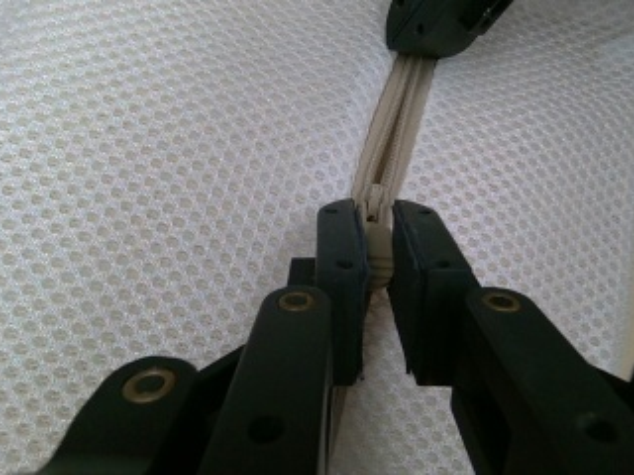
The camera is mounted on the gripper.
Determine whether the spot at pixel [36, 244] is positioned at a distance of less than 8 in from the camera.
yes

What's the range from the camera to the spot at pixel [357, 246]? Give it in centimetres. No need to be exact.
I'd estimate 8 cm.

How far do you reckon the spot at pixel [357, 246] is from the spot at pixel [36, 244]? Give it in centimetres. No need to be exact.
That's roughly 8 cm.

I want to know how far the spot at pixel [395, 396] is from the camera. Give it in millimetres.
109 mm, roughly.

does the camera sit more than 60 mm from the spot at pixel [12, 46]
yes

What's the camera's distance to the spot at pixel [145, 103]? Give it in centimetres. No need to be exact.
About 12 cm.

